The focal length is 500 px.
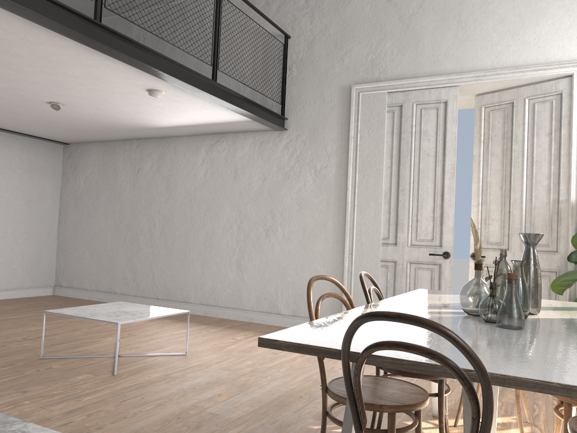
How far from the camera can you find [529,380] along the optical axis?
1.18 meters

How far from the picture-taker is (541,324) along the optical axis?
2059mm

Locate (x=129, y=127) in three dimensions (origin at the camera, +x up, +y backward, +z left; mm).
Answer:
(1240, -6616, 2100)

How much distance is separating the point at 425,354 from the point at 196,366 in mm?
3219

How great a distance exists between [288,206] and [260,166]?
675mm

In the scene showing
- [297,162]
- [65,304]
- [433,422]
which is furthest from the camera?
[65,304]

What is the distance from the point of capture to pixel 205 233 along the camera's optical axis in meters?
6.80

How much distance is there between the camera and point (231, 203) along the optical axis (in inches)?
261

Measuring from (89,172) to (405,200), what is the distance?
16.6ft

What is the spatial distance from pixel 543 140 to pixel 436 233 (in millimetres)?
1419

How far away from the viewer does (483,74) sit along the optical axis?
5238 mm

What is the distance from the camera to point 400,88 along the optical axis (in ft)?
18.5

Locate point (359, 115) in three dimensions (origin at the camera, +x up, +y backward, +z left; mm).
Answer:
(1237, -5861, -829)

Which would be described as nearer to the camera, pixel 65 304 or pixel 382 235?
pixel 382 235

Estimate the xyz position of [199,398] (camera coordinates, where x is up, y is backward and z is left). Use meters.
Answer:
(-1.18, -3.31, 0.59)

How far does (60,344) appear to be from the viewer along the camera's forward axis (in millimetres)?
4675

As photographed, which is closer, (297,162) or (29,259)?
(297,162)

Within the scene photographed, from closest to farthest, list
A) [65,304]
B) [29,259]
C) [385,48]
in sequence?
[385,48], [65,304], [29,259]

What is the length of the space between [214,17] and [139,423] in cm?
379

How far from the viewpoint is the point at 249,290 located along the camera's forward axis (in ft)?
21.1

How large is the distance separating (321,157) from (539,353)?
476cm

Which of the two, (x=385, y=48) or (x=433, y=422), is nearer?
(x=433, y=422)

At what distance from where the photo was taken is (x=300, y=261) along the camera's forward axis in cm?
613
